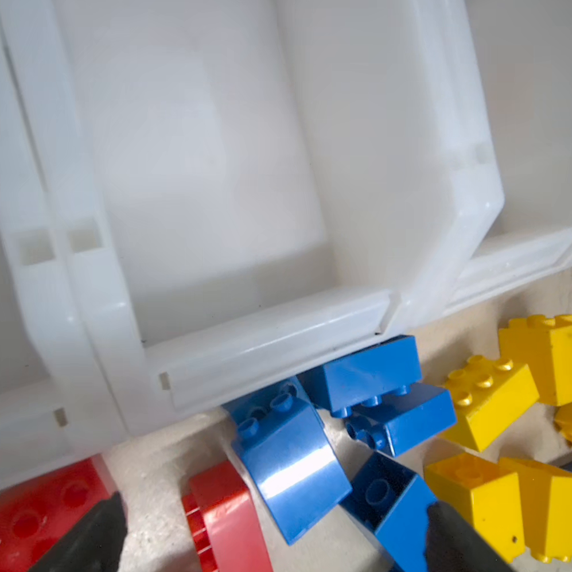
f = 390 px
[request] In this wrist-cam shot, is the blue lego near (350, 381) on the left or the right side of the fingers?
[reply] Right
[request] On which side, left or right, of the fingers is the blue brick near (388, 504)?
[reply] Right
[request] What forward distance along the gripper's pointing direction separates the fingertips from the blue brick near (388, 504) in inches?
[reply] Around 2.3 in
